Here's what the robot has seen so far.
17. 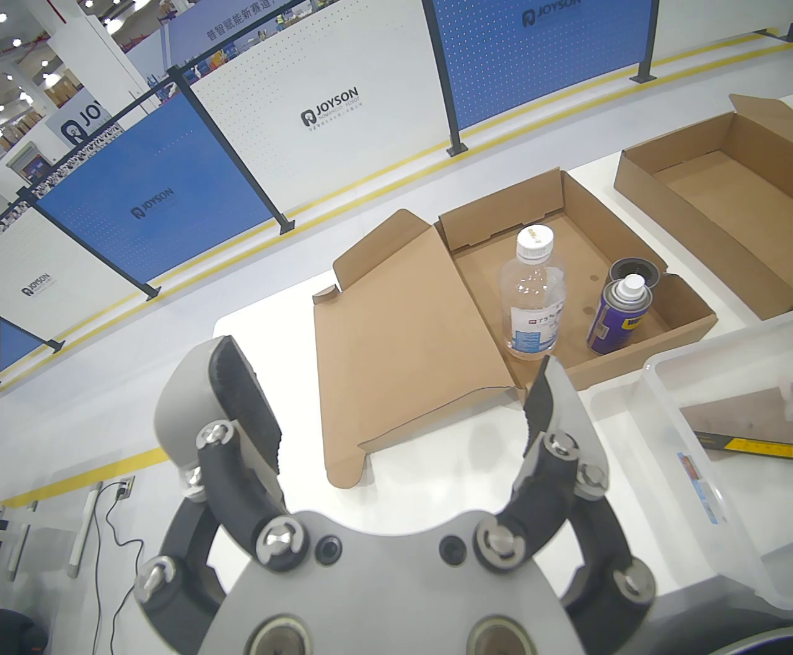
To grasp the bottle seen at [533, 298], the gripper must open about 6.2 cm.
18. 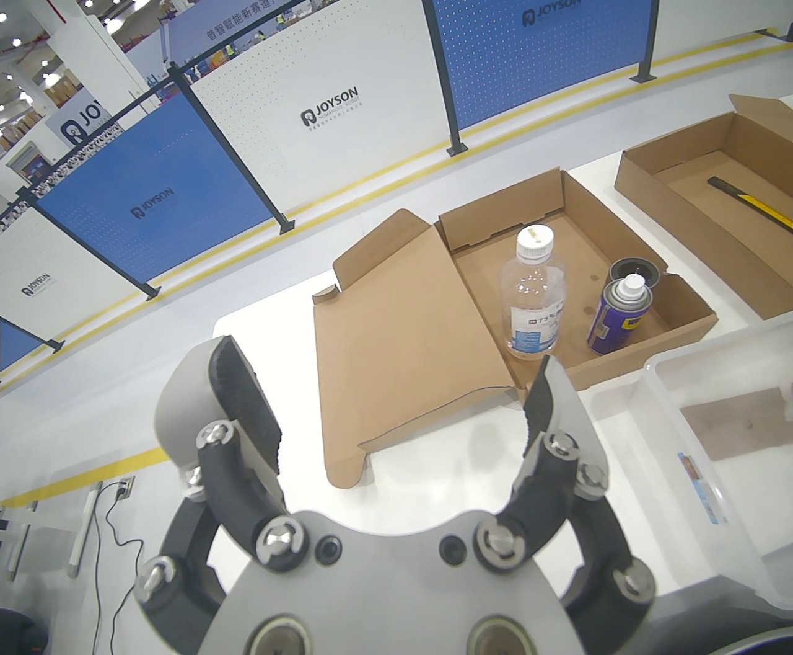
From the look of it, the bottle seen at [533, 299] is 28.9 cm from the camera.
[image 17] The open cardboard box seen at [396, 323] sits 44.4 cm from the camera.
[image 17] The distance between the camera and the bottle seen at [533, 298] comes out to 28.9 cm.
